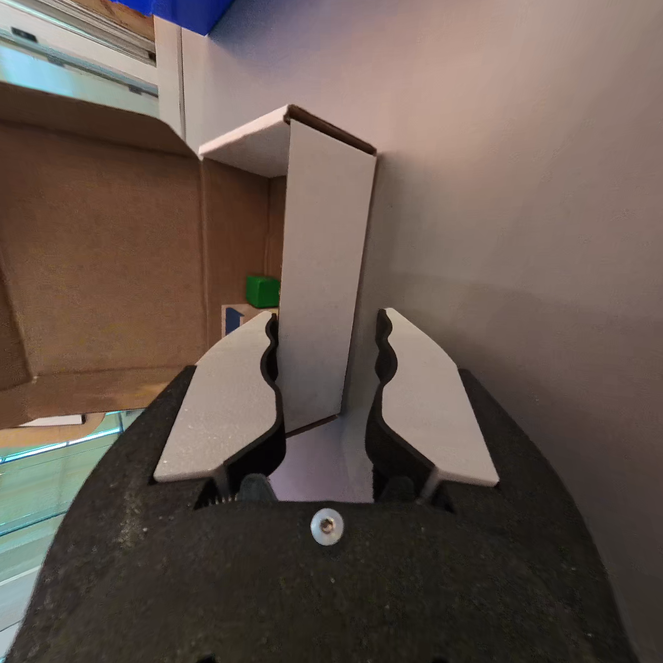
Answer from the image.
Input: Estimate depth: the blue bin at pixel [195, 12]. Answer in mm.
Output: 260
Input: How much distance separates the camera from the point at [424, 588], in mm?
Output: 43
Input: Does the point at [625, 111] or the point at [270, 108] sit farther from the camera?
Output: point at [270, 108]
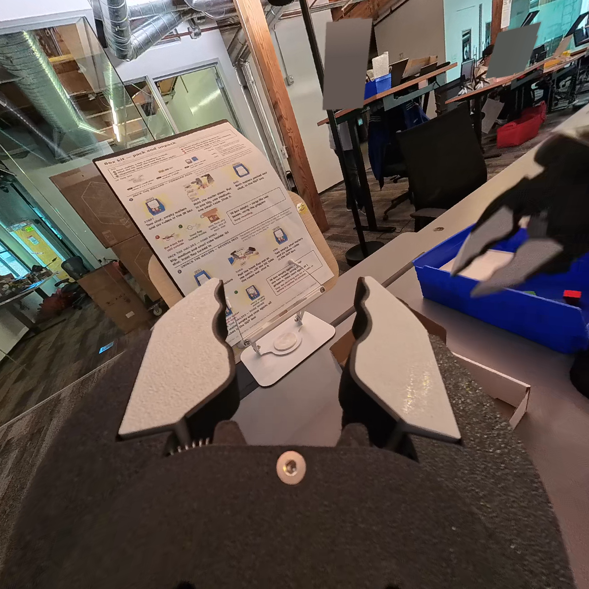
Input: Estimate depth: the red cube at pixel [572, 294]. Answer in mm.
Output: 442
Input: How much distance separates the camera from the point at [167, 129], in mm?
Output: 3342
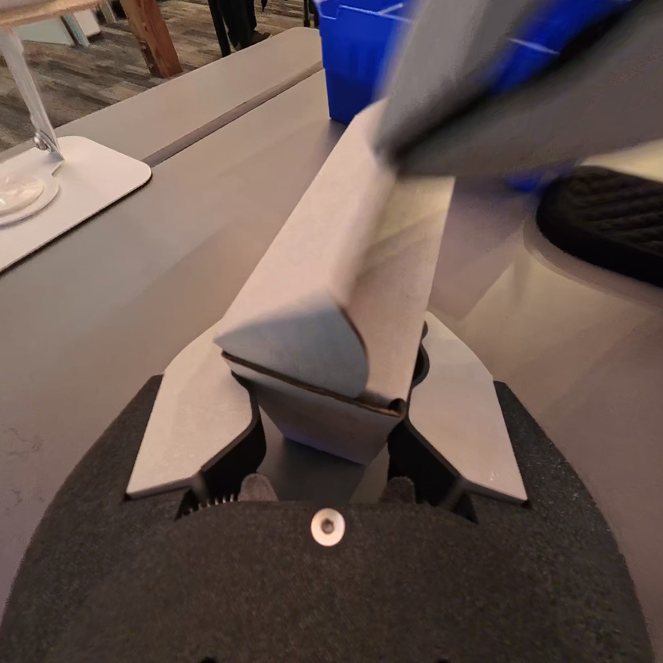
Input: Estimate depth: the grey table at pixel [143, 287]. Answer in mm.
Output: 222
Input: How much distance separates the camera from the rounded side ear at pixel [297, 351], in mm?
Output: 69
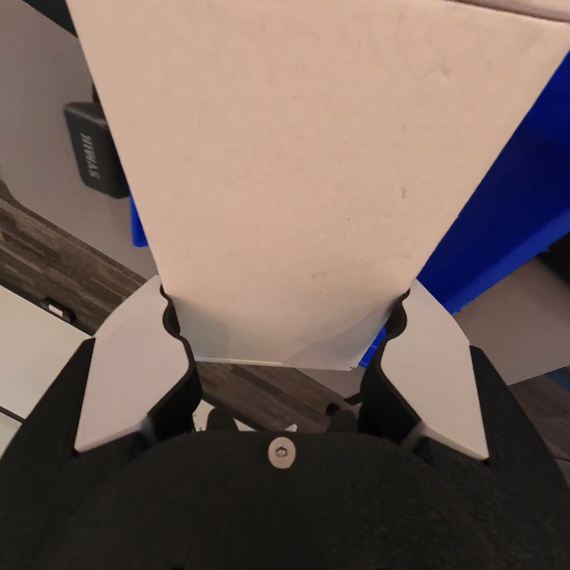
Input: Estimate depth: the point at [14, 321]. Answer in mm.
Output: 2064
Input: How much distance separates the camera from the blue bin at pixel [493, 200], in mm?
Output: 205
